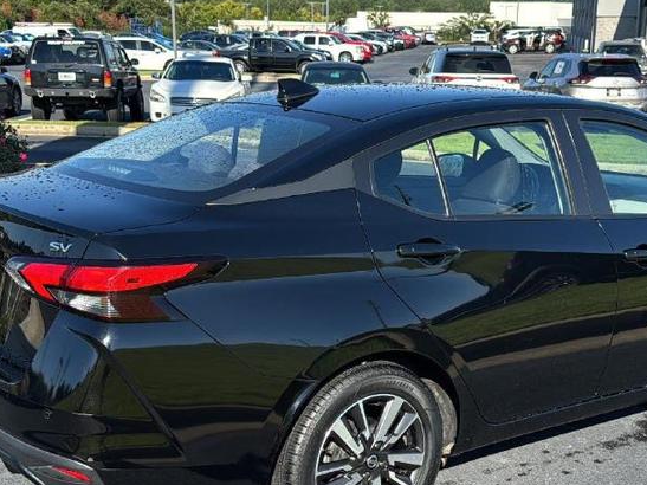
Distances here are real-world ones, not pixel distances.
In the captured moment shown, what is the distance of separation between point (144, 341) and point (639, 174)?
114 inches

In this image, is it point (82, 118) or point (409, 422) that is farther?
point (82, 118)

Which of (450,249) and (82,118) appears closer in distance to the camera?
(450,249)

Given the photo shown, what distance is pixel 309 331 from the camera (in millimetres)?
3263

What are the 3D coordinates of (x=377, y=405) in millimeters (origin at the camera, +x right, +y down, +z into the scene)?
(202, 606, 3545)

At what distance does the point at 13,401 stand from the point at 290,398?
90cm

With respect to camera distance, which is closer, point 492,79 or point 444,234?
point 444,234

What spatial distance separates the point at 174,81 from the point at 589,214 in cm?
1586

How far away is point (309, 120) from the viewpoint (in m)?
3.97

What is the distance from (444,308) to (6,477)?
6.77 feet

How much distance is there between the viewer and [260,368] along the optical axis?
319 cm

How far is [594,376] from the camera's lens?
13.6ft

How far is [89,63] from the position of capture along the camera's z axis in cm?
2050

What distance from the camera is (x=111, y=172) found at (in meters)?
3.94

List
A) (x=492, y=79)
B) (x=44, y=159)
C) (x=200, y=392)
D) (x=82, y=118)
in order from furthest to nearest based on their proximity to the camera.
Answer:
(x=82, y=118), (x=492, y=79), (x=44, y=159), (x=200, y=392)

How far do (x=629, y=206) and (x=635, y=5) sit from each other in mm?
66739

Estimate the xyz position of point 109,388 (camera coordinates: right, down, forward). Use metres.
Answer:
(-0.67, 0.46, 3.05)

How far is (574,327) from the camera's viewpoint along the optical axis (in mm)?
3994

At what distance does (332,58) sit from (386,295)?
46.9 metres

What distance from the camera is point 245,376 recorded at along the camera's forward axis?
10.4 ft

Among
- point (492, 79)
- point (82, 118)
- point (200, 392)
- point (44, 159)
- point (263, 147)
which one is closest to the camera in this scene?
point (200, 392)

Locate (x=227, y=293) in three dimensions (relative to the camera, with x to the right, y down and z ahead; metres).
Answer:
(-0.31, 0.17, 3.18)

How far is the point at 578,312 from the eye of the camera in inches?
157
